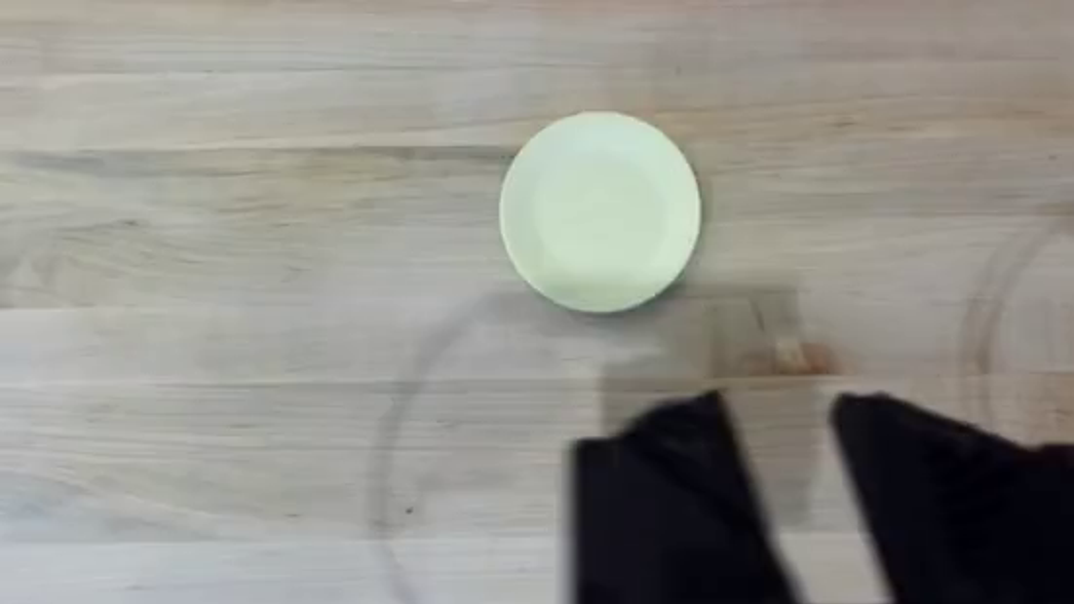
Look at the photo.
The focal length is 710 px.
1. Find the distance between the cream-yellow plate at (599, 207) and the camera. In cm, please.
It's about 41.3 centimetres away.
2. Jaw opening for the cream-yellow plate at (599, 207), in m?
I'd estimate 0.116 metres.
